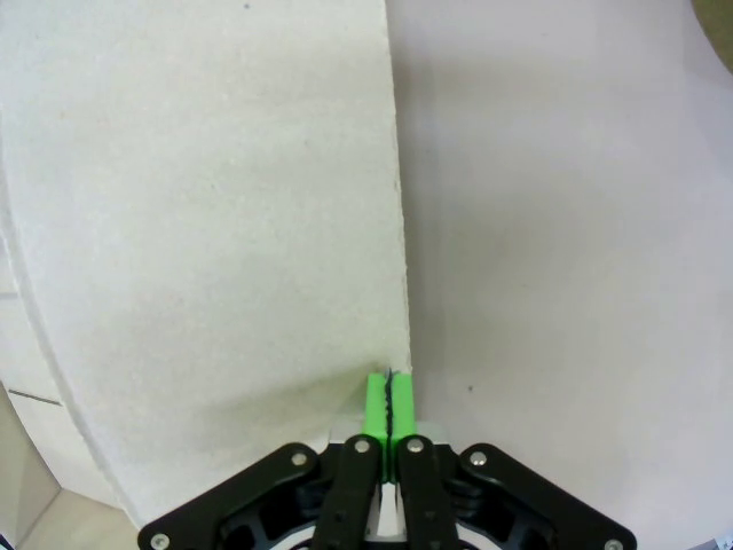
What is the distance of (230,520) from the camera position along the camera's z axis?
79 mm

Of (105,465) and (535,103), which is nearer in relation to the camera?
(105,465)

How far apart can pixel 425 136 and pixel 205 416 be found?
0.438ft

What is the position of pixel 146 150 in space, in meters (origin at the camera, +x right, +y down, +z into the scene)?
(-0.063, -0.039, 0.100)

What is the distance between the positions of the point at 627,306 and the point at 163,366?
19.9 cm

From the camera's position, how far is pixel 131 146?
3.88 inches

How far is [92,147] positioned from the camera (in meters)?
0.094

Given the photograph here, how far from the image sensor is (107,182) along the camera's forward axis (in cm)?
9.9

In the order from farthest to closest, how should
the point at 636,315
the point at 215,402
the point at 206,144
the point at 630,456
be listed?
the point at 630,456 > the point at 636,315 > the point at 215,402 > the point at 206,144

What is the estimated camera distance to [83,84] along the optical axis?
0.088 metres

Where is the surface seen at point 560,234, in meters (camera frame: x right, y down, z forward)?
(0.083, -0.022, 0.162)

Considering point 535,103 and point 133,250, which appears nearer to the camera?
point 133,250

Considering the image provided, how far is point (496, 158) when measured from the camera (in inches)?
6.05

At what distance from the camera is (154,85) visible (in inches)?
3.77

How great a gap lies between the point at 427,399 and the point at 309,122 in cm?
14.5

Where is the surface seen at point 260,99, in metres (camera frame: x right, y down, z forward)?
(-0.031, -0.054, 0.107)

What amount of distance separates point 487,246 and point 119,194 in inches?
5.51

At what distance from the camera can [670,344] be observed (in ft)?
0.572

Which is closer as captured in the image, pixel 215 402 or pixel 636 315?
pixel 215 402

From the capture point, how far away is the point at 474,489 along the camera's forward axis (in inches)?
3.55

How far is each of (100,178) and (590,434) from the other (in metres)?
0.258

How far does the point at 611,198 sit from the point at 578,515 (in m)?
0.134

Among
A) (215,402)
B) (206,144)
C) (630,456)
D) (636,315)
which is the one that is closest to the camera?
(206,144)
